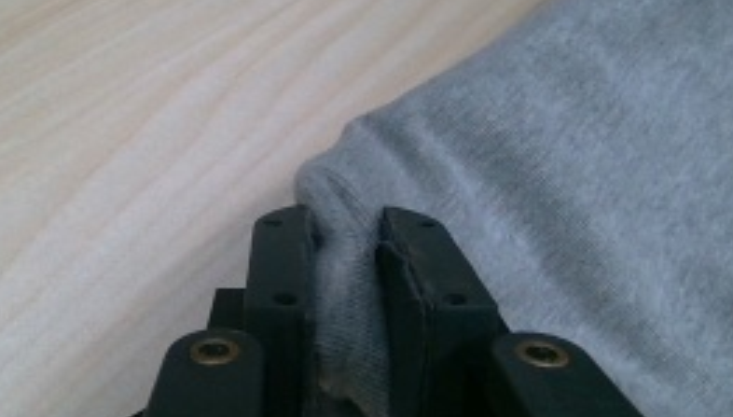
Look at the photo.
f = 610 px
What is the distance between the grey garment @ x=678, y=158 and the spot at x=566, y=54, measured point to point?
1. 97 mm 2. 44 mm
2. 44 mm
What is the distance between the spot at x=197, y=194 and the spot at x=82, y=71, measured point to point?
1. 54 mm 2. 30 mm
1. 54 mm
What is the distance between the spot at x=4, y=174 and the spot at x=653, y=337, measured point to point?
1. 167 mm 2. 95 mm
1. 167 mm
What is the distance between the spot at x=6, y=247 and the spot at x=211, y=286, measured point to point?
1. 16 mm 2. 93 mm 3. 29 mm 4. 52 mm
4. 52 mm
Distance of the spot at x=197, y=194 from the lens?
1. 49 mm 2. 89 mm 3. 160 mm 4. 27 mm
3. 160 mm
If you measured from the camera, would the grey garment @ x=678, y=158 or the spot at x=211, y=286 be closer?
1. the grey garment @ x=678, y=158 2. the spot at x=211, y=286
2. the spot at x=211, y=286
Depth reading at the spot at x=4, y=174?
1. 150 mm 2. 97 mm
1. 150 mm
